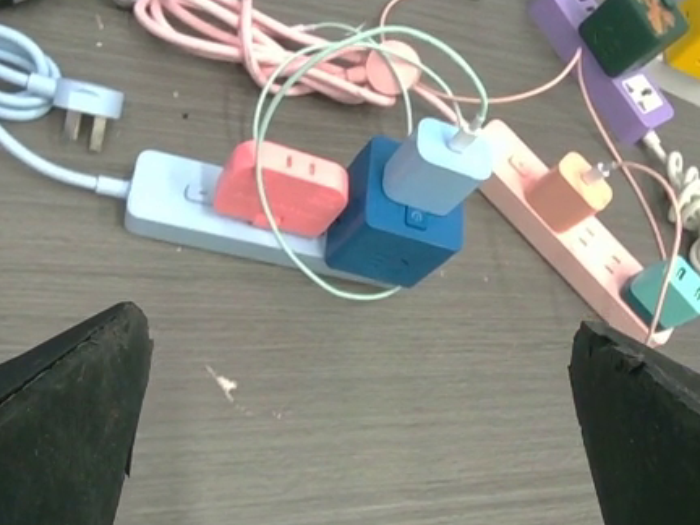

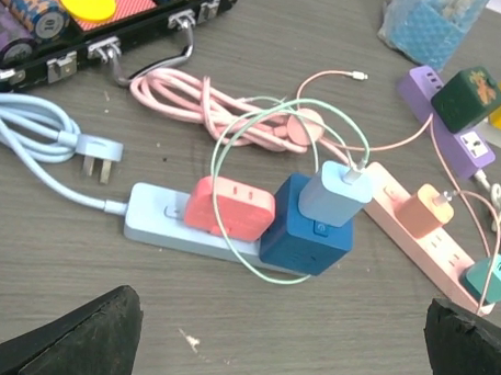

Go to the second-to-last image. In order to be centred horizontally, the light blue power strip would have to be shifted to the right.
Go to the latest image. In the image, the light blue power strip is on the left.
